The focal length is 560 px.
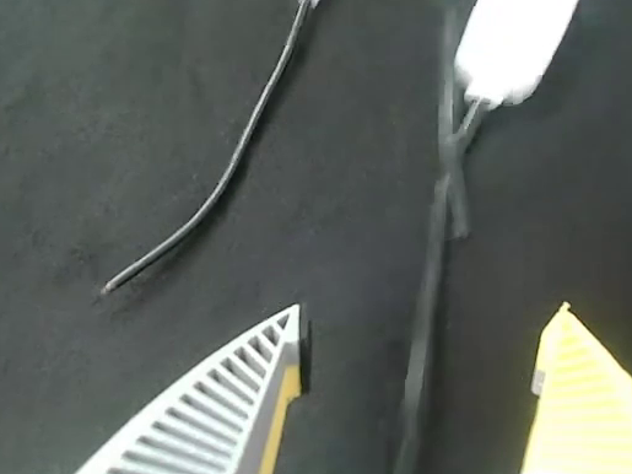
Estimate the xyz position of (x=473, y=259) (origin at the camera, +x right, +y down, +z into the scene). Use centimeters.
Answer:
(5.0, 0.7, 17.7)

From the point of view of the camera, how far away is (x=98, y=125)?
0.203m

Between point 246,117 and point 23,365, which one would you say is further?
point 246,117

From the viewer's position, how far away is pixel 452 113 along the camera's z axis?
19.3cm

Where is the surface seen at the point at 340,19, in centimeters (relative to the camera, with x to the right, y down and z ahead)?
(0.9, -8.3, 21.3)

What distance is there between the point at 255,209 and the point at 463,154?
0.073m

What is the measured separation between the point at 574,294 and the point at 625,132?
2.43 inches

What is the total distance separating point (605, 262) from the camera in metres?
0.174

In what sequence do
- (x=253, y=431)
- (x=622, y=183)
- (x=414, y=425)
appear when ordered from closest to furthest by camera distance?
(x=253, y=431) < (x=414, y=425) < (x=622, y=183)

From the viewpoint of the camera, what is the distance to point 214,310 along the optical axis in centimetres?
17.7

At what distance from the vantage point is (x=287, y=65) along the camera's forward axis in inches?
8.15

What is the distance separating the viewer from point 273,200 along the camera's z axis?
18.8 centimetres

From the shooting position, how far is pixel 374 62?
0.672ft

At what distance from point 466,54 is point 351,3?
54mm

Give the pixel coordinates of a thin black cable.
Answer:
[438,230]

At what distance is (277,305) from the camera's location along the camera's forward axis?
0.577 feet

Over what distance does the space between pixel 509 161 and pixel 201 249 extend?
0.352 feet

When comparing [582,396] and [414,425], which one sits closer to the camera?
[582,396]
